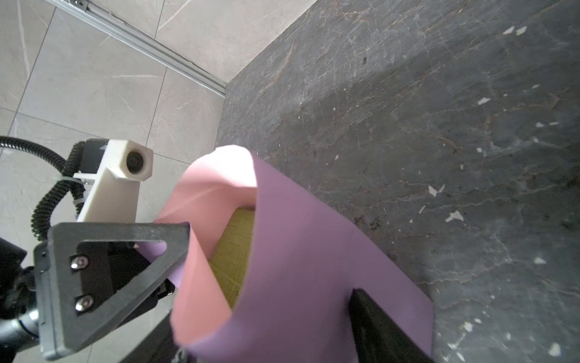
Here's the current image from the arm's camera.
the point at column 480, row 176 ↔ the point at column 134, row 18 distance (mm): 771
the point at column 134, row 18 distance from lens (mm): 538
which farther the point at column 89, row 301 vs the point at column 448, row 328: point at column 448, row 328
